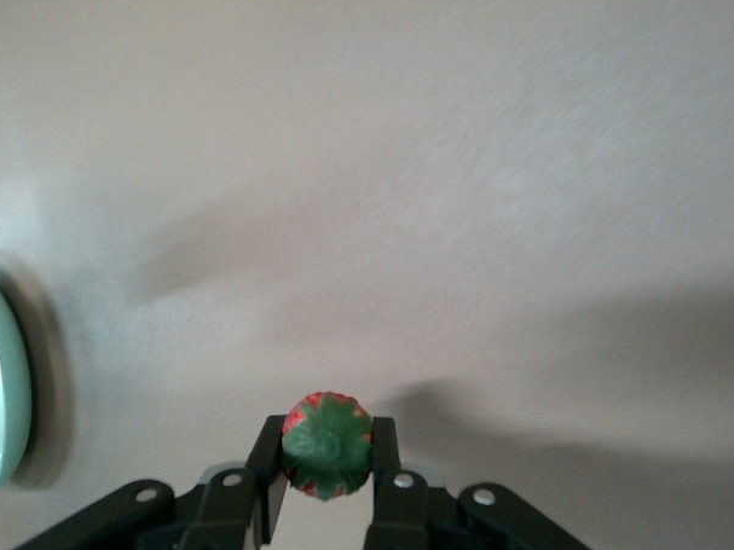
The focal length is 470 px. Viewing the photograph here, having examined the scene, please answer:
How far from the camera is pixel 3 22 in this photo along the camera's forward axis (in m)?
0.322

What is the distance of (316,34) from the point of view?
193mm

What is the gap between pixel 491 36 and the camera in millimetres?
158

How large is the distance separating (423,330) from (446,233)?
0.038 m

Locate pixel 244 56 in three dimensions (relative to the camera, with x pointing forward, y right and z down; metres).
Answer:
(0.213, -0.056, -0.101)

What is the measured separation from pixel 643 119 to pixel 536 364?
0.273 feet

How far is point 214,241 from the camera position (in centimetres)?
23.3

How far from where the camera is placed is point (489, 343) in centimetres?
16.7

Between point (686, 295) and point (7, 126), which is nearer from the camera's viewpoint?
point (686, 295)

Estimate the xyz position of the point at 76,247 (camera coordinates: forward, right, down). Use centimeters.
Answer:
(29.8, -18.7, -1.8)

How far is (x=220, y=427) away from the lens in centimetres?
24.1

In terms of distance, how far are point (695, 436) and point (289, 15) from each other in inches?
8.46

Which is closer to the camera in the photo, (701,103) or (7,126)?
(701,103)

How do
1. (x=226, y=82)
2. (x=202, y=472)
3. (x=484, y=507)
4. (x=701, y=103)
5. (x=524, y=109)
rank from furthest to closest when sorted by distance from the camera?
(x=202, y=472), (x=226, y=82), (x=524, y=109), (x=701, y=103), (x=484, y=507)

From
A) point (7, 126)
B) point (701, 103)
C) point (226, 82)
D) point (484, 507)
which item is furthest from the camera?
point (7, 126)

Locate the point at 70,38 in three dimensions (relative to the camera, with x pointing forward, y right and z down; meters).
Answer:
(0.283, -0.182, -0.146)

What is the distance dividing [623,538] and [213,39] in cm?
26.3

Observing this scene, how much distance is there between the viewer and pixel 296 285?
0.208 m

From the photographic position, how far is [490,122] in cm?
16.1

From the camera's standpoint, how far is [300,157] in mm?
202

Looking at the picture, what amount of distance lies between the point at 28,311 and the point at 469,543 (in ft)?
1.177

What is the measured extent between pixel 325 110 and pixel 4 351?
0.276 meters
